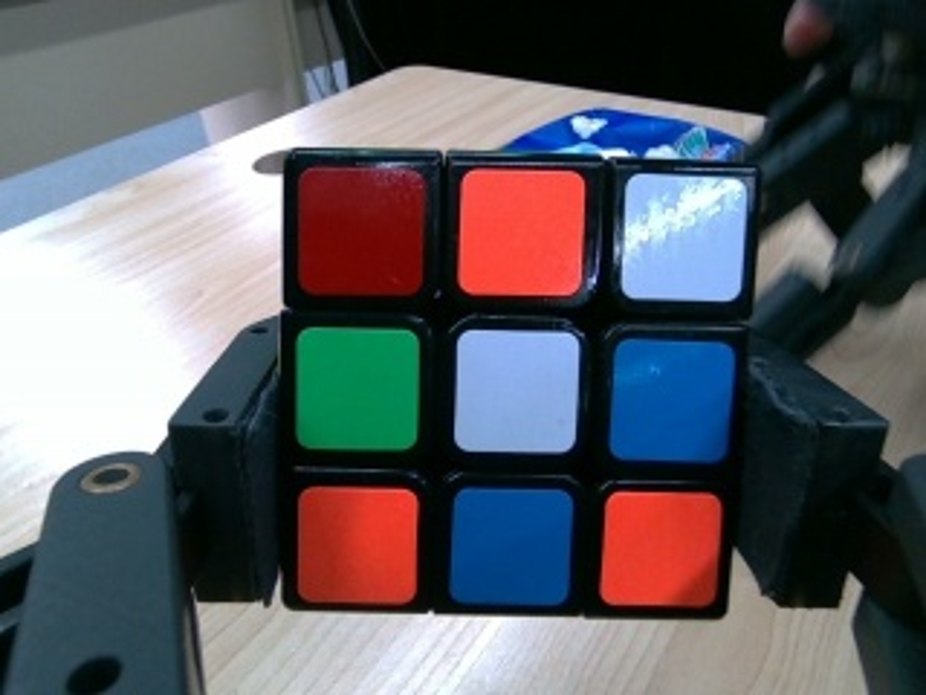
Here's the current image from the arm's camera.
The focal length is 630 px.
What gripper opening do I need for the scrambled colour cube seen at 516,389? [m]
0.058 meters, roughly.

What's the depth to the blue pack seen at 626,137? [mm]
344 millimeters, roughly.

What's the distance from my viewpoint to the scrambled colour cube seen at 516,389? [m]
The camera is 0.079 meters from the scrambled colour cube seen at 516,389.

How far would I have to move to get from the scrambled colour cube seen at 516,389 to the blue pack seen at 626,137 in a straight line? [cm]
I'd say 30.7 centimeters.

